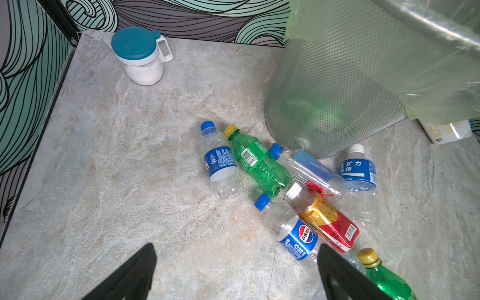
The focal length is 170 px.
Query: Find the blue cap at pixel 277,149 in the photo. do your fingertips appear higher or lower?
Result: lower
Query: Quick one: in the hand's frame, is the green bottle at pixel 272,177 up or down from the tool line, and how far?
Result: down: 9.0 cm
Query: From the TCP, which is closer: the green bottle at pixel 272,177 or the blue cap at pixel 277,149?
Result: green bottle
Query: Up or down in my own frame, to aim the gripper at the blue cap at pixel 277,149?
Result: down
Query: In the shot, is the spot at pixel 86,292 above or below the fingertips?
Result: below
